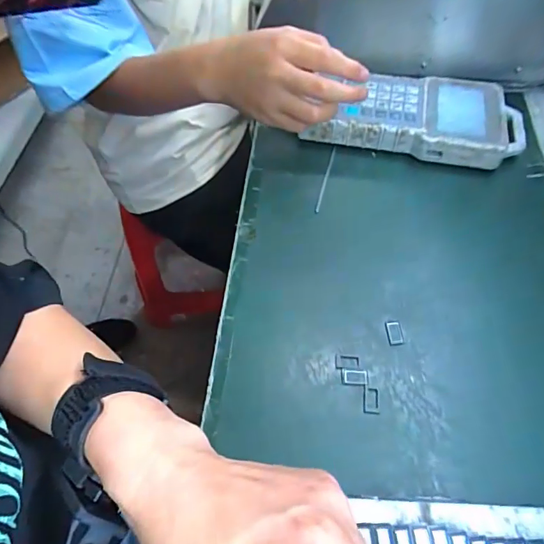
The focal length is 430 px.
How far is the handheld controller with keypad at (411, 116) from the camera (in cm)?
45.9
